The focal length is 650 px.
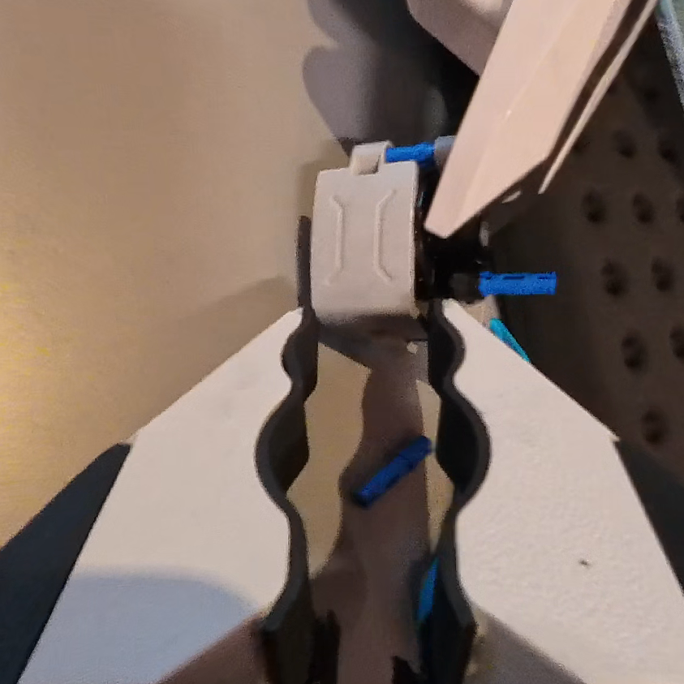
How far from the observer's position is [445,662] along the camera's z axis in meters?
0.074

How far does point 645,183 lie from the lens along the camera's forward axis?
203 millimetres

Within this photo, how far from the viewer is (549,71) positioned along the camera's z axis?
119 mm

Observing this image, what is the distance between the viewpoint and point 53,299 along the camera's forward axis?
135mm

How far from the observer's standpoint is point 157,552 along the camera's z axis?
0.077 m

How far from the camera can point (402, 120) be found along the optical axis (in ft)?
0.627

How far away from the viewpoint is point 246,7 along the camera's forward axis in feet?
0.576

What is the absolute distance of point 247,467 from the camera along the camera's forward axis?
0.291 ft

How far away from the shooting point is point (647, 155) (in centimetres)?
20.8
